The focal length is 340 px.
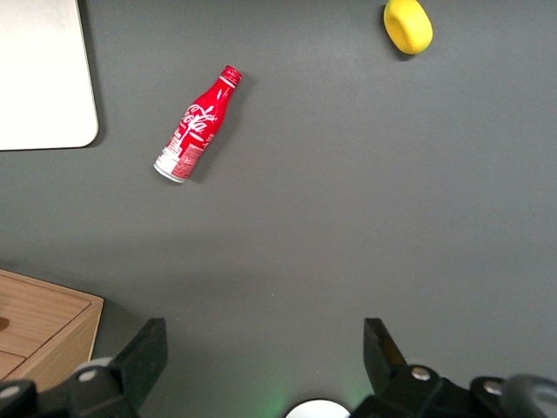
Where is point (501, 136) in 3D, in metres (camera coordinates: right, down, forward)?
(0.359, -0.120, 0.544)

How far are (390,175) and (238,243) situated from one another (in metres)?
0.278

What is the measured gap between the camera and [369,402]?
7.7cm

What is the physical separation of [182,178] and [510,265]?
586mm

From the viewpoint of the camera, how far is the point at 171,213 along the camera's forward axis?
554 millimetres

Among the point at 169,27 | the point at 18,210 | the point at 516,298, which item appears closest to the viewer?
the point at 169,27

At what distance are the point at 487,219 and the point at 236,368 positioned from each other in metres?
0.525

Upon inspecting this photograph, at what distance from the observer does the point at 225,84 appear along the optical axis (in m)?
0.482

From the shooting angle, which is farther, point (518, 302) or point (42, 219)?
point (518, 302)

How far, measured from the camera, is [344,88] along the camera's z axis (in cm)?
51.9

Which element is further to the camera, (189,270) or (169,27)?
(189,270)

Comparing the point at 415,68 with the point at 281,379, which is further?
the point at 281,379

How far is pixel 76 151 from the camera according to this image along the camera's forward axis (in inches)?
20.74

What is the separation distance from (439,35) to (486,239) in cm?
35.0

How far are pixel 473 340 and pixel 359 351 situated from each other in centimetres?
21.9

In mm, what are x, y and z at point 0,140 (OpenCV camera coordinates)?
(-439, -107, 517)

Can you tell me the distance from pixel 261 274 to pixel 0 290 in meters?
0.412

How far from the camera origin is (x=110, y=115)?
0.517m

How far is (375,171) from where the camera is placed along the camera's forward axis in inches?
21.66

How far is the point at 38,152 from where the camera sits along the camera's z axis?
1.723 feet

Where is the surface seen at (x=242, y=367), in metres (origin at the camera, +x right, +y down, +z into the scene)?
(-0.075, 0.295, 0.624)

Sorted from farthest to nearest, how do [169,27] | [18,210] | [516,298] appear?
[516,298] → [18,210] → [169,27]

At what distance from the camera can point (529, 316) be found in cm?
62.0
